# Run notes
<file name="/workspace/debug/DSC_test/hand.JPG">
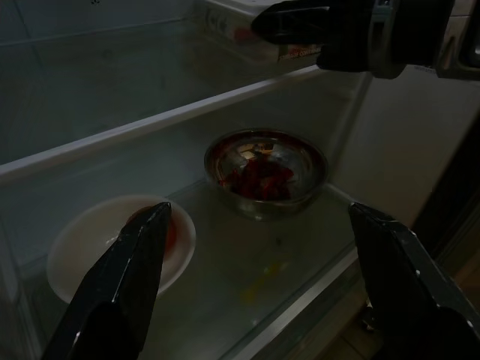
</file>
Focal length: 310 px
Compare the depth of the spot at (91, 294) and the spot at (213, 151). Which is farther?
Of the spot at (91, 294) and the spot at (213, 151), the more remote from the camera is the spot at (213, 151).
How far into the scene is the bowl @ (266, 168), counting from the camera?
From where the picture was taken, the bowl @ (266, 168) is about 49.1 cm away.
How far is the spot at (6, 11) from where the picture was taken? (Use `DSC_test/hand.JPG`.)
The camera sees the spot at (6, 11) at a depth of 35.6 cm.
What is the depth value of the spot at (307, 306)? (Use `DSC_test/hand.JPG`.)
The spot at (307, 306) sits 38.4 cm from the camera.
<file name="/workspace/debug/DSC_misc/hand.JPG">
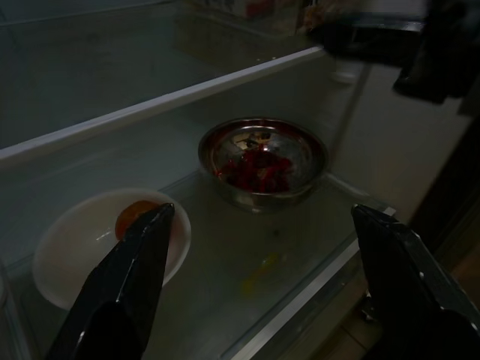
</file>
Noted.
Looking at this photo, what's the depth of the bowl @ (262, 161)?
The bowl @ (262, 161) appears at a camera distance of 46.9 cm.
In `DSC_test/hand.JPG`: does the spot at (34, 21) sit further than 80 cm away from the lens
no
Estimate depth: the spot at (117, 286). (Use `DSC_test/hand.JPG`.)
The range from the camera to the spot at (117, 286) is 6.7 cm.
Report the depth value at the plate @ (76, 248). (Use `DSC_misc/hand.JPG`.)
From the look of it, the plate @ (76, 248) is 36.0 cm from the camera.
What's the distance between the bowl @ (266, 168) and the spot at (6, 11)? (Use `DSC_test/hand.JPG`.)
Going straight from the bowl @ (266, 168) to the spot at (6, 11) covers 38.5 cm.
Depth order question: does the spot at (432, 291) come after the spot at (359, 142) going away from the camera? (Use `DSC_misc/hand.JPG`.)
no
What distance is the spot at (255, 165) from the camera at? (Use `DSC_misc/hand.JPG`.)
The depth of the spot at (255, 165) is 46.5 cm.
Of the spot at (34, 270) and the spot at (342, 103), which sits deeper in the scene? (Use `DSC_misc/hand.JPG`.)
Depth comparison of the spot at (34, 270) and the spot at (342, 103): the farther is the spot at (342, 103).
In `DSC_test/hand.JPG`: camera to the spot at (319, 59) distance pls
The spot at (319, 59) lies at roughly 23.2 cm from the camera.
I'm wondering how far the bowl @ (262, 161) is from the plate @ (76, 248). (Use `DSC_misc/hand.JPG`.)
The plate @ (76, 248) and the bowl @ (262, 161) are 27.6 cm apart.
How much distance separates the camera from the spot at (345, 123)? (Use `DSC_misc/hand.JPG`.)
The scene depth at the spot at (345, 123) is 45.3 cm.
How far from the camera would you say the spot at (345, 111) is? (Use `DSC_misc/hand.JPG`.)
Relative to the camera, the spot at (345, 111) sits at a depth of 44.3 cm.
